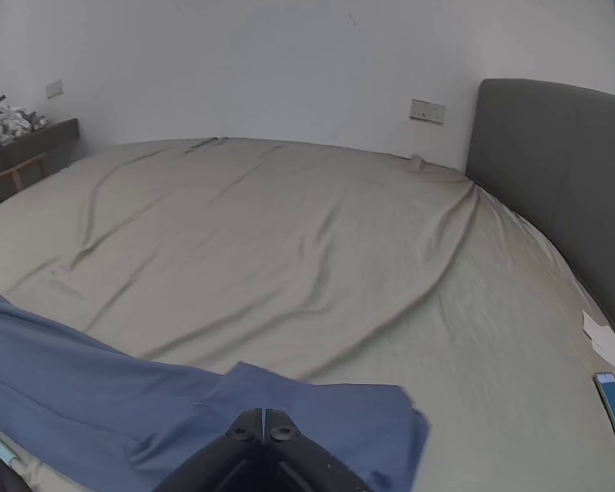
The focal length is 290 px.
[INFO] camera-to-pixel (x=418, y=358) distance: 32 cm.
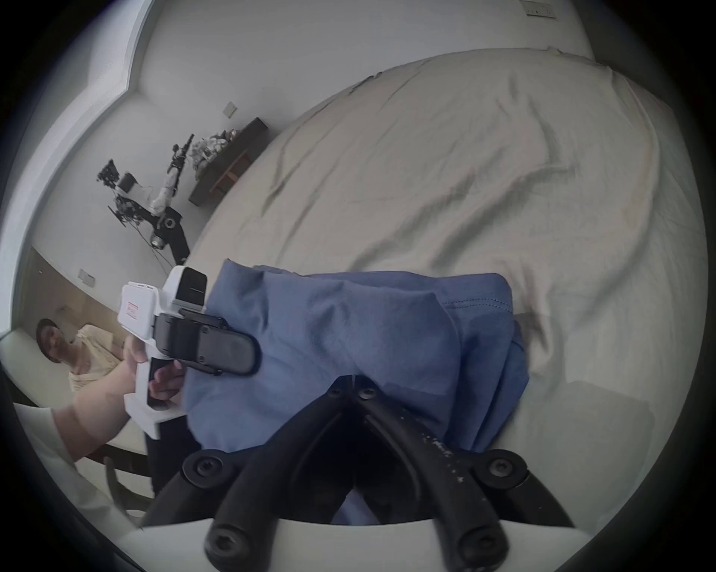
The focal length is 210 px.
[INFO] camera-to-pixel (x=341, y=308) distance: 12 cm.
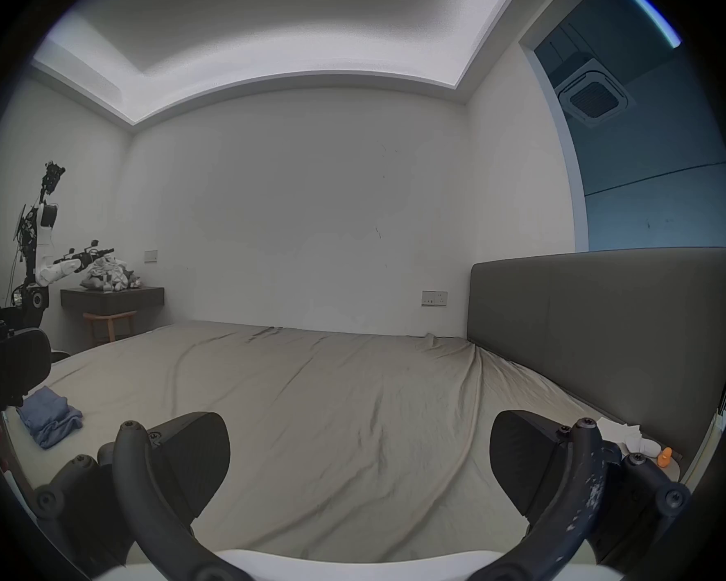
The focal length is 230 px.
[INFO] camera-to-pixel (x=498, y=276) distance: 111 cm.
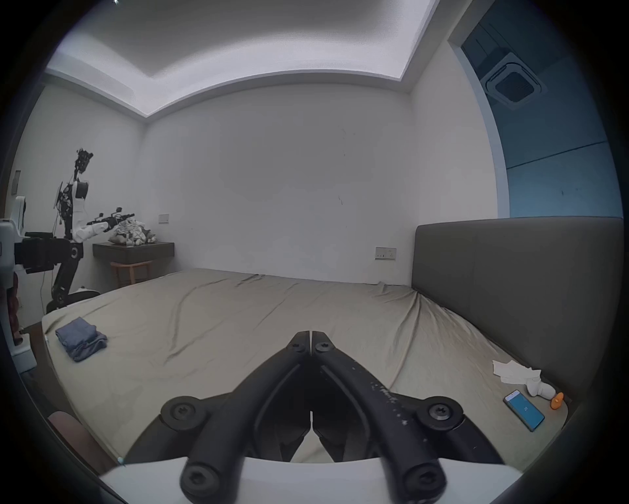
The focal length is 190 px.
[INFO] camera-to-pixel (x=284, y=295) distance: 108 cm.
